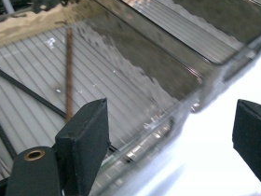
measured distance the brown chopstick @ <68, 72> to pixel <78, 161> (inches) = 8
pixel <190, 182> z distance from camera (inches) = 7
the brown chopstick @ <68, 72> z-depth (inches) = 10
